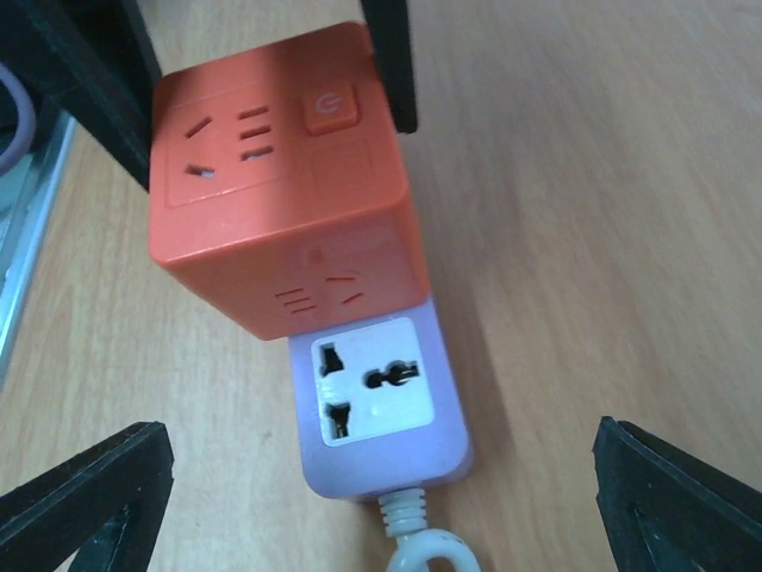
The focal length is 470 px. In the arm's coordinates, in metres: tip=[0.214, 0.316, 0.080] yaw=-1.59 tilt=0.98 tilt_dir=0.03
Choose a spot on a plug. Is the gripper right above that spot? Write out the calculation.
Plug: at (379, 411)
Going straight down, the gripper lands at: (392, 476)
Gap right in the picture ≈ -0.004 m
Gap up in the picture ≈ 0.018 m
Picture right, in the arm's axes = (cos(yaw), sin(yaw)) = (cos(-1.59), sin(-1.59)) = (-0.019, -1.000)
Picture up, in the arm's axes = (-sin(yaw), cos(yaw)) = (1.000, -0.019)
Move = gap right × picture right + gap up × picture up = -0.004 × (-0.019, -1.000) + 0.018 × (1.000, -0.019) = (0.018, 0.004) m
Goal = tip + move = (0.214, 0.316) + (0.018, 0.004) = (0.232, 0.320) m
Length of the move = √(0.018² + 0.004²) = 0.018 m
Lined up (within 0.02 m)? 0.018 < 0.02, so yes
